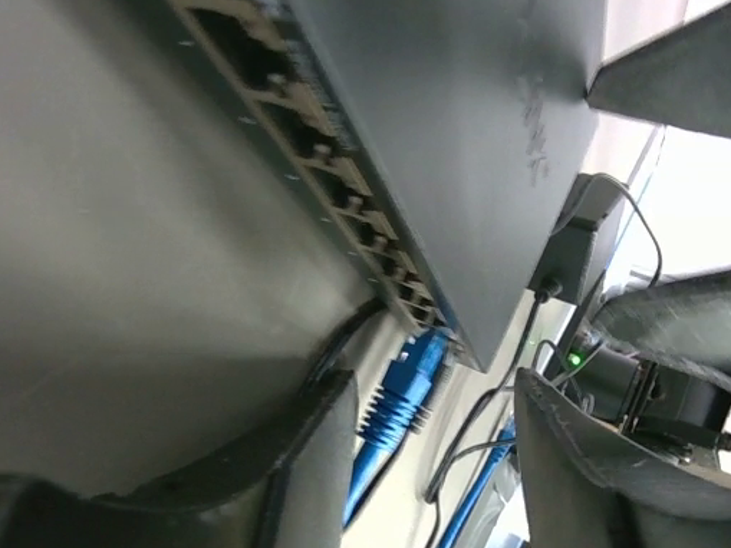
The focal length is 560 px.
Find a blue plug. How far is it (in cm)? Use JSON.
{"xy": [408, 380], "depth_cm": 14.4}
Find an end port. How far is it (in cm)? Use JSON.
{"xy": [264, 71], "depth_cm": 6.9}
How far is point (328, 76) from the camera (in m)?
0.063
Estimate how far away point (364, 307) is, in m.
0.149
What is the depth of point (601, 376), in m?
0.481
